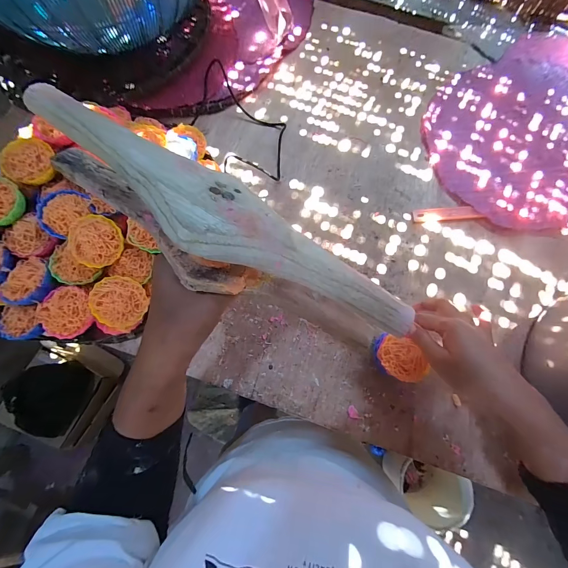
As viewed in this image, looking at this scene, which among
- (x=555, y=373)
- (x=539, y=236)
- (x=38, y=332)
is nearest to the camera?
(x=38, y=332)

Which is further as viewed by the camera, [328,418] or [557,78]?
[557,78]

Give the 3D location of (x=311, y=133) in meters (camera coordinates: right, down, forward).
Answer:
(0.045, -0.250, 0.495)

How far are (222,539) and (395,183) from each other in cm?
49.1

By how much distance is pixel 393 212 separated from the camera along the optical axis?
0.470 meters

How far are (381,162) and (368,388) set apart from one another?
0.354 m

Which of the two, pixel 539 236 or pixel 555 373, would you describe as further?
pixel 539 236

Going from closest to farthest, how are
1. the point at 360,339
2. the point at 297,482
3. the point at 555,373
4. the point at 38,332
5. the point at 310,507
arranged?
the point at 360,339 < the point at 310,507 < the point at 297,482 < the point at 38,332 < the point at 555,373

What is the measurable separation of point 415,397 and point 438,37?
63.5 centimetres

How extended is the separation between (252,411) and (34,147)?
107.1cm

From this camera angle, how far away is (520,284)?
1.505 ft

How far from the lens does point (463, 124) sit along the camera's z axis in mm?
507

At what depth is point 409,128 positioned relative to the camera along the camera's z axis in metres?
0.502

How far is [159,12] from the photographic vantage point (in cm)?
46.5

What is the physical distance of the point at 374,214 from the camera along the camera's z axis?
466mm

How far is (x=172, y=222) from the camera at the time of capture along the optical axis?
0.170m

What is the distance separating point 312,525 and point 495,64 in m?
0.746

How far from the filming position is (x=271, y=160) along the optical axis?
48.1 cm

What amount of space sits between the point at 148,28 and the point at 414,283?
0.563 metres

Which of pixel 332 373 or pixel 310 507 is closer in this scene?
pixel 310 507

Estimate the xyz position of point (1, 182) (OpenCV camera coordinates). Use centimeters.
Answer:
(-32.8, -11.7, 34.4)

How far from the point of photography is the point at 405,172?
0.481m

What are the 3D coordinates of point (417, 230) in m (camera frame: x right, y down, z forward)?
(0.209, -0.083, 0.462)
